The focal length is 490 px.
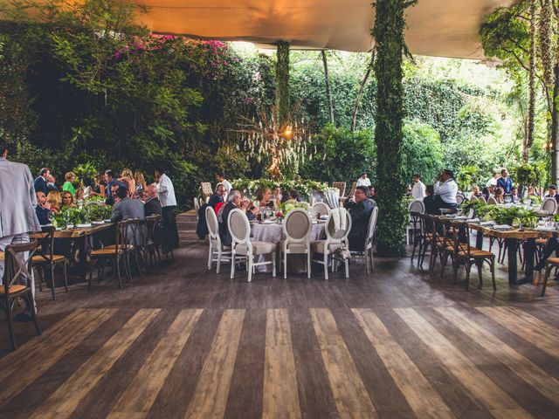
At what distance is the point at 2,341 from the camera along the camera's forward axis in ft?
14.5

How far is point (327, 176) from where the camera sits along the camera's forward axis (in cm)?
1797

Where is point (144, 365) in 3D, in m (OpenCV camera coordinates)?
(-1.04, 1.20, 3.79)

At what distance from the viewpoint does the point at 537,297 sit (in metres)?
5.88

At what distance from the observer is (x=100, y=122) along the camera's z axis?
42.2ft

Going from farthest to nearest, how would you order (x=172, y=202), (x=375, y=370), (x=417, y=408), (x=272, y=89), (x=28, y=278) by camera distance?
(x=272, y=89)
(x=172, y=202)
(x=28, y=278)
(x=375, y=370)
(x=417, y=408)

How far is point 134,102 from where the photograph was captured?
12.8 m

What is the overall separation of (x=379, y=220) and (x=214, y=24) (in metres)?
5.98

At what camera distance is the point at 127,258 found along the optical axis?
6.88m

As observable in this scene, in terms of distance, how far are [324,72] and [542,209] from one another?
39.2 feet

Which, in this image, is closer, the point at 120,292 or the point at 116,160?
the point at 120,292

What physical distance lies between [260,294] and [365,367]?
255 cm

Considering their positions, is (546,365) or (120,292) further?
(120,292)

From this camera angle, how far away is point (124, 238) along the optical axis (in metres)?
6.75

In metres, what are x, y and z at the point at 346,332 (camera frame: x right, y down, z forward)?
(0.62, 1.14, 4.56)

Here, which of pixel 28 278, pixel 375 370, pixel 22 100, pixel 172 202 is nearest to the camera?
pixel 375 370

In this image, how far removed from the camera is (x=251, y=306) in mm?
5508

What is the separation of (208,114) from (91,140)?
15.9 feet

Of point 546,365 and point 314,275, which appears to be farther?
point 314,275

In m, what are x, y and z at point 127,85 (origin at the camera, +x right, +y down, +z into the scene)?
(-3.92, -3.18, 12.65)

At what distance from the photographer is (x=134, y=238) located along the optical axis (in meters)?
7.27

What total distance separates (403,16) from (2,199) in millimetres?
7497

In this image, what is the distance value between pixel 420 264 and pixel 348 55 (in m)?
14.7
